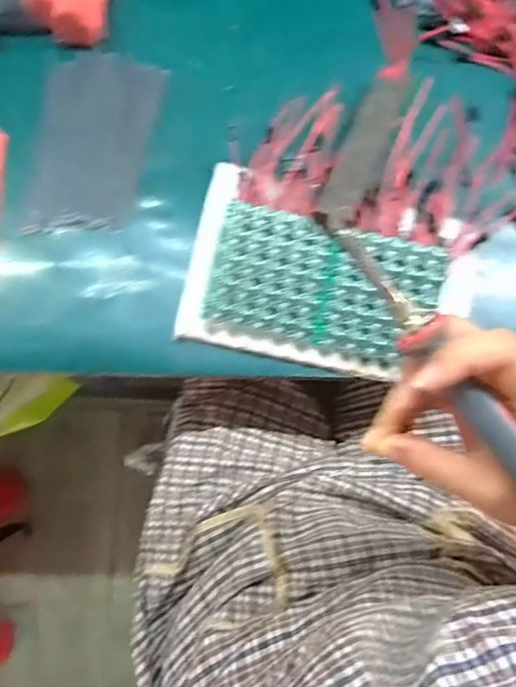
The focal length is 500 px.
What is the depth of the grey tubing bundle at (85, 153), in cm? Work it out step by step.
Opposite edges: (111, 52), (67, 229)
Physical span ≈ 17.5 cm
Apparent span = √((111 − 67)² + (229 − 52)²) = 182 px
Depth = focal length × physical span / apparent span = 500 × 17.5 / 182 = 48.1 cm
